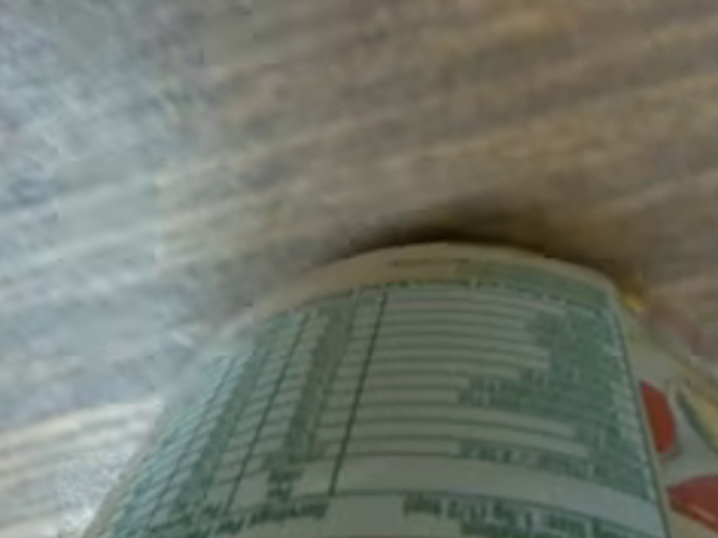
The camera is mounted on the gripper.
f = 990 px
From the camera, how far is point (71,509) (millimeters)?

125mm

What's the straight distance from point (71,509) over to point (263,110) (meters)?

0.059m

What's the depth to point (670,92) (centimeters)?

9.1cm

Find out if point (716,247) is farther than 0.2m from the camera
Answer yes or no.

no

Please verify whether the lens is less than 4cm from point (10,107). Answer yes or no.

no

